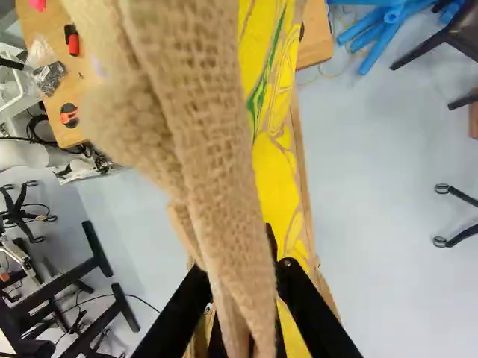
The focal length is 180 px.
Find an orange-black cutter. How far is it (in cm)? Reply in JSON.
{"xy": [72, 39], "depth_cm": 58.7}
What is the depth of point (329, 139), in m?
1.208
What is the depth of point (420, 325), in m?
1.370
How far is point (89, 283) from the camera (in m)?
1.824
